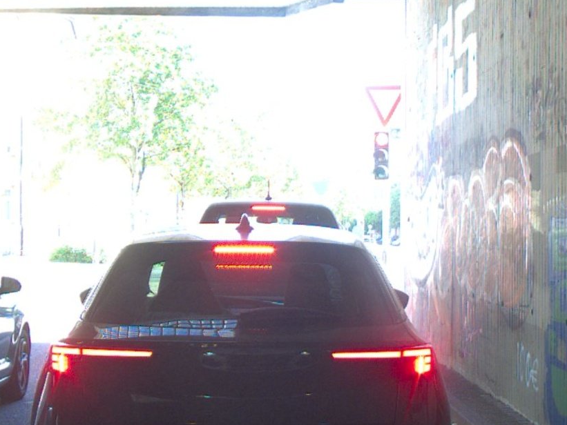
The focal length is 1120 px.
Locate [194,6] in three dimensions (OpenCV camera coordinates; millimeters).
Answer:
(-1395, -3077, 17517)

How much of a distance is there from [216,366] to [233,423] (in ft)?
0.72

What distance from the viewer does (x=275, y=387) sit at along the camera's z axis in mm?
4279

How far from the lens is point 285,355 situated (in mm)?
4261

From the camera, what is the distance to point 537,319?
8.57 m

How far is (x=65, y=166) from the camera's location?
58271 mm

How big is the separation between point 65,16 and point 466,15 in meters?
8.19

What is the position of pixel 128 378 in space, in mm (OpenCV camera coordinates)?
(-593, 605, 4265)

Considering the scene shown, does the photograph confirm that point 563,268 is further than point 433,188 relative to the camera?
No

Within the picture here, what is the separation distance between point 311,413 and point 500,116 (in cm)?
616

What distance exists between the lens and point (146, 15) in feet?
57.8

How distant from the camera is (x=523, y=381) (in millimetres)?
9016

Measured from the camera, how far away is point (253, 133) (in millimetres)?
76326

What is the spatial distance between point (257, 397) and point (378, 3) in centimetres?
1330

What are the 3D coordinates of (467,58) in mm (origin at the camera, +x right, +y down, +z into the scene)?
(1880, -1496, 11352)

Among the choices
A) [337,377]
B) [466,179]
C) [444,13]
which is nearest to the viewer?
[337,377]

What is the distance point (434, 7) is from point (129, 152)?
156 ft

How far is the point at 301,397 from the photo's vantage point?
171 inches

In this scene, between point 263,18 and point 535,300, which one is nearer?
point 535,300

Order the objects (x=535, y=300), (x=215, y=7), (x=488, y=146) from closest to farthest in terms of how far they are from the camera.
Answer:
(x=535, y=300) → (x=488, y=146) → (x=215, y=7)

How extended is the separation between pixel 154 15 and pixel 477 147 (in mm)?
8133

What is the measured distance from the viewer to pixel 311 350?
4.26m

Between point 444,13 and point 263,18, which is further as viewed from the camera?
point 263,18
